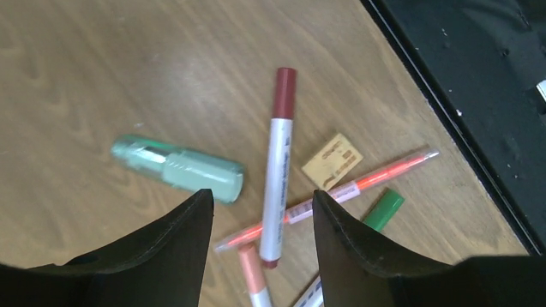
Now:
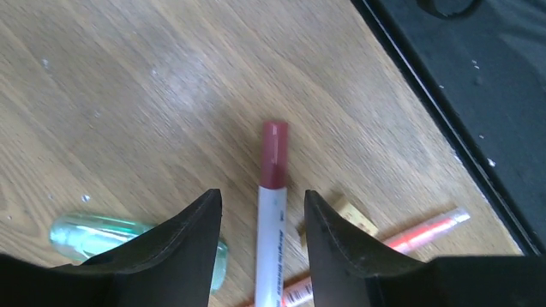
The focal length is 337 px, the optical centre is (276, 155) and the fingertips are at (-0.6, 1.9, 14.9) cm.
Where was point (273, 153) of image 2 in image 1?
[282, 93]
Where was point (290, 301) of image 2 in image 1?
[291, 217]
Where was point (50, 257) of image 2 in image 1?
[108, 171]
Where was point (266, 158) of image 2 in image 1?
[277, 97]
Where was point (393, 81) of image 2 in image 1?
[379, 42]
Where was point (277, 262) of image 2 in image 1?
[281, 180]
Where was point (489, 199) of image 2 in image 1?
[456, 142]
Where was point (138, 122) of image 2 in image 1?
[183, 66]
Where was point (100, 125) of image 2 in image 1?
[155, 68]
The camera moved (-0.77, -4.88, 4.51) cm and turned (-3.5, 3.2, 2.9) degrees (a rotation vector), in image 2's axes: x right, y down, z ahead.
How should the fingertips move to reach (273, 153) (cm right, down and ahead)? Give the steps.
Same point in image 1: (282, 93)
Lens distortion: small
Corrected for the turn = (282, 93) rotated by (3.5, -3.2, -2.9) degrees = (259, 72)
Shift in y = 72 - 153 = -81 px
Pixels from centre = 72 - 155 = -83 px
Depth = (focal length * move down - pixels from centre * move ahead) / shift = (337 * (-4.88) - (-83) * 4.51) / (-81) = (-1644.56 - (-374.33)) / (-81) = -1270.23 / (-81) = 15.7 cm
Right of the camera = (x - centre x) * depth / focal length = (273 - 276) * 15.7 / 337 = -0.1 cm
Down from the camera = (y - centre y) * depth / focal length = (153 - 155) * 15.7 / 337 = -0.1 cm
From the fingertips = (right, down, depth) - fingertips = (-0.1, -0.1, 15.7) - (-0.6, 1.9, 14.9) = (0.5, -2.0, 0.8) cm
Would the fingertips close on that exact spot? no
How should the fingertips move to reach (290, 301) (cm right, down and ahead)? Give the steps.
Same point in image 1: (291, 217)
Lens distortion: small
Corrected for the turn = (291, 217) rotated by (3.5, -3.2, -2.9) degrees = (275, 196)
Shift in y = 196 - 301 = -105 px
Pixels from centre = 196 - 155 = 41 px
Depth = (focal length * move down - pixels from centre * move ahead) / shift = (337 * (-4.88) - 41 * 4.51) / (-105) = (-1644.56 - 184.91) / (-105) = -1829.47 / (-105) = 17.4 cm
Right of the camera = (x - centre x) * depth / focal length = (290 - 276) * 17.4 / 337 = 0.7 cm
Down from the camera = (y - centre y) * depth / focal length = (301 - 155) * 17.4 / 337 = 7.5 cm
From the fingertips = (right, down, depth) - fingertips = (0.7, 7.5, 17.4) - (-0.6, 1.9, 14.9) = (1.3, 5.6, 2.5) cm
Would the fingertips close on that exact spot? no
